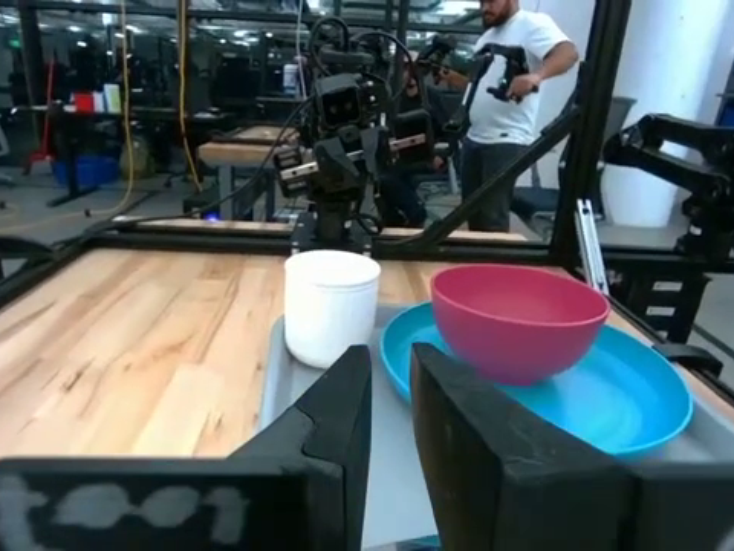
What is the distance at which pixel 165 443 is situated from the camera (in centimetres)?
35.3

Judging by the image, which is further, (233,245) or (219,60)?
(219,60)

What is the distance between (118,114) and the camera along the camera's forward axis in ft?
13.082

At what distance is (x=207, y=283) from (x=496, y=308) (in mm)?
364

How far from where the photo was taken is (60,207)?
12.615 feet

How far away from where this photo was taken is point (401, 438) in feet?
1.221

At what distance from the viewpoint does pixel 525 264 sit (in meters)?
0.801

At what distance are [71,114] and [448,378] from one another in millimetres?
4789

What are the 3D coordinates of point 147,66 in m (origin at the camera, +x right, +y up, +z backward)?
(-1.788, 1.697, -3.956)

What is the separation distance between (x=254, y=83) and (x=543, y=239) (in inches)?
137.16

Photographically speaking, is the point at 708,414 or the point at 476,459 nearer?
the point at 476,459

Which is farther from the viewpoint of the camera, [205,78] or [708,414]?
[205,78]

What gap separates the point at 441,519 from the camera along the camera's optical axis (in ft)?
0.279

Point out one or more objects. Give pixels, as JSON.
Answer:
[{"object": "person", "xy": [508, 115]}]

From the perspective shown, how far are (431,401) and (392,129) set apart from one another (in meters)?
0.529

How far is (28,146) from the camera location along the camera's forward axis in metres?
4.227

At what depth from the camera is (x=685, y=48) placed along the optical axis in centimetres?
358.6

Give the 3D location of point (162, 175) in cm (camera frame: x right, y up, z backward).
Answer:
(-177.0, 86.6, -422.2)
